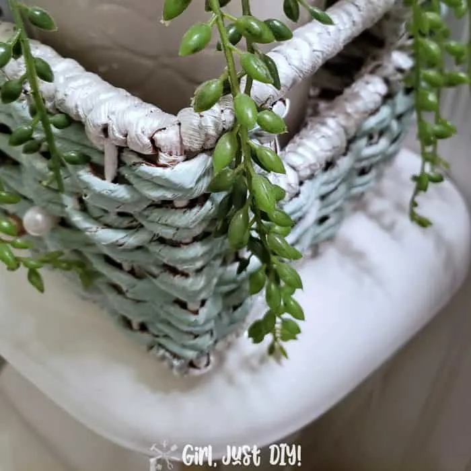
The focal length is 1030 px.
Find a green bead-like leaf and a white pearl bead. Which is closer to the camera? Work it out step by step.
Green bead-like leaf: at (225, 151), depth ~ 31.9 cm
White pearl bead: at (38, 221), depth ~ 40.0 cm
Depths: 31.9 < 40.0
Answer: green bead-like leaf
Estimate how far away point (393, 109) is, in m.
0.44
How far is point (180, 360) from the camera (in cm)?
41.9
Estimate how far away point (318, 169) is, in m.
0.40
